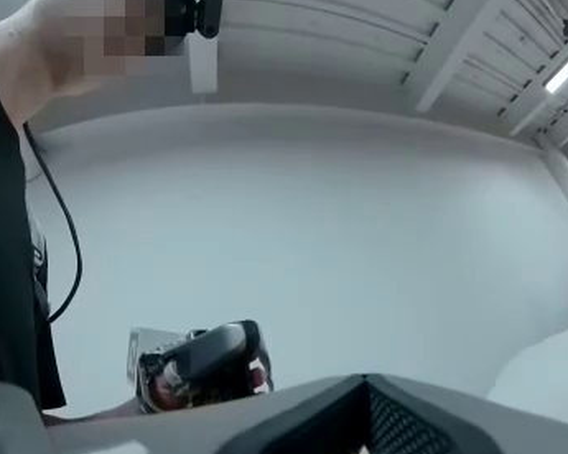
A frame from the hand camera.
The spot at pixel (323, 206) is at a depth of 144 cm.
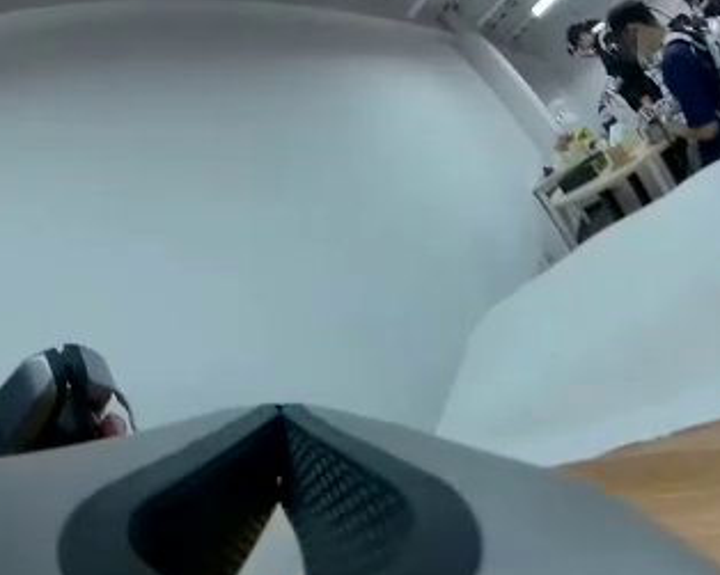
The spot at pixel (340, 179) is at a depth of 157 cm.
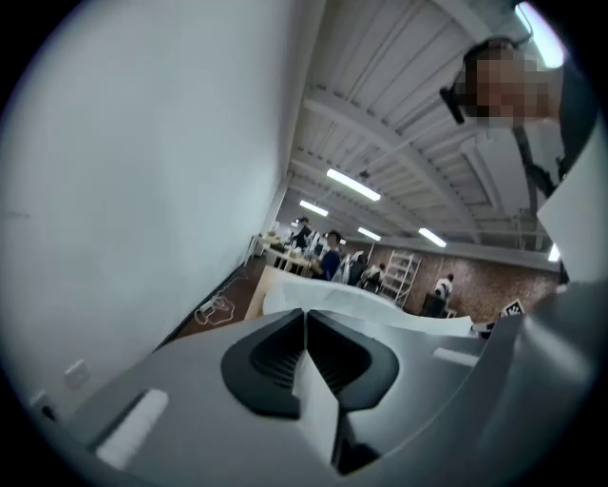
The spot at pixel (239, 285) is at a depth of 225 cm.
